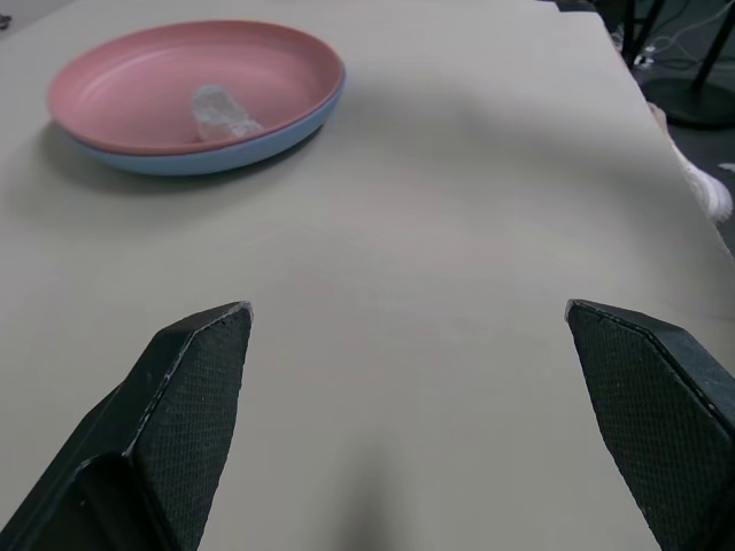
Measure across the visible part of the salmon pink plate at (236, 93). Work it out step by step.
Actual size ≈ 18.0 cm
Endpoints: (50, 114), (343, 81)
Size in the image = √((343 − 50)² + (114 − 81)²) = 295 px
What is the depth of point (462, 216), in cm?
24.1
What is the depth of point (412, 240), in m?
0.228
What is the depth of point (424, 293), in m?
0.202
